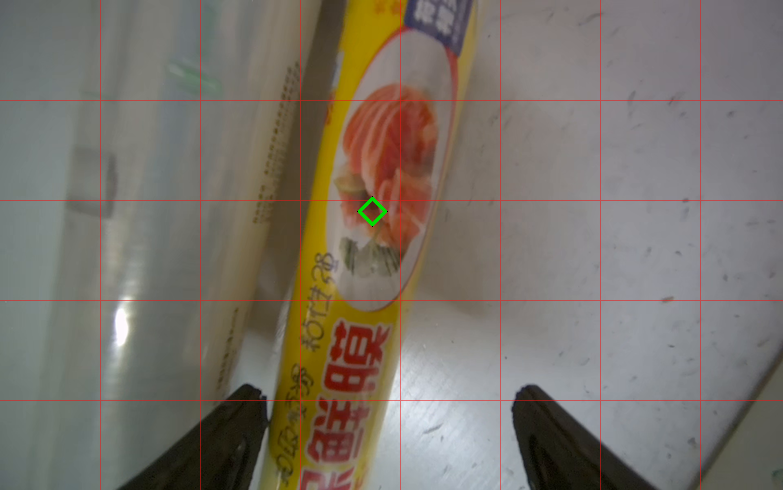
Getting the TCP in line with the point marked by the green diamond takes 0.5 cm left and 6.3 cm up.
